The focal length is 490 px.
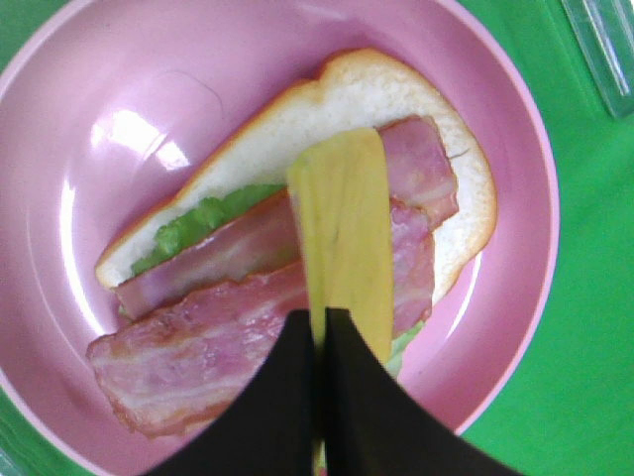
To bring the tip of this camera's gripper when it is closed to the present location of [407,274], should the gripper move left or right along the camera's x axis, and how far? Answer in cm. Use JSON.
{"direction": "right", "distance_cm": 3.3}

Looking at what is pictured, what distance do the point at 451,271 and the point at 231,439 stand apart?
14.2cm

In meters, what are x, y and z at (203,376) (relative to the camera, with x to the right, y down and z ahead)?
(-0.038, 0.054, 0.166)

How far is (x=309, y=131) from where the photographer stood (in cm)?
17.0

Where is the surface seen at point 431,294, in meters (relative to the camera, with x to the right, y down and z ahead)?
(0.043, 0.029, 0.182)

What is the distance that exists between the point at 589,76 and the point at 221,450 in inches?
8.32

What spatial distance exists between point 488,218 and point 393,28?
0.263ft

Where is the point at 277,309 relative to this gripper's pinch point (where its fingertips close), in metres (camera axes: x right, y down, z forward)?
(-0.012, -0.001, 0.042)

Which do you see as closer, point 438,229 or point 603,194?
point 438,229

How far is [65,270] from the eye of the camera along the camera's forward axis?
18.5 cm

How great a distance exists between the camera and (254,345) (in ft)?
0.539

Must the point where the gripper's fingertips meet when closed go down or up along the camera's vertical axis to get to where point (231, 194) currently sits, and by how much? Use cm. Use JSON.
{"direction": "up", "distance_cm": 3.9}

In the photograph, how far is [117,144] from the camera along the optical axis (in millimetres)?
179

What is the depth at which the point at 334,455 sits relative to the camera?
0.090 metres

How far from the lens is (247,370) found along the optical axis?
0.547 feet

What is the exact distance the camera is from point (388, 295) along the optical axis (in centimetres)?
16.8

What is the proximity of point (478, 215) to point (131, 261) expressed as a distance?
13.0 centimetres

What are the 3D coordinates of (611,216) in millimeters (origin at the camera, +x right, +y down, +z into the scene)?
(135, 0, 225)

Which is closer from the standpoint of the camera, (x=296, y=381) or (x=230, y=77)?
(x=296, y=381)

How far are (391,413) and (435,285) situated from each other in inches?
4.74

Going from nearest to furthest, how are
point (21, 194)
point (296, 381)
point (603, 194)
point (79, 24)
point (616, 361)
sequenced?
point (296, 381) < point (79, 24) < point (21, 194) < point (603, 194) < point (616, 361)

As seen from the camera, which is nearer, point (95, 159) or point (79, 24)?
point (79, 24)

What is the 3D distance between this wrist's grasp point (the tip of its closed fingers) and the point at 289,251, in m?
0.048

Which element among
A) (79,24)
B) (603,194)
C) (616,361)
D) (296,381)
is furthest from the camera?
(616,361)

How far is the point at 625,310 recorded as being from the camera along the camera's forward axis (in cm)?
23.8

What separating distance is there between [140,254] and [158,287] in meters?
0.015

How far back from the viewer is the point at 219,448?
0.065 meters
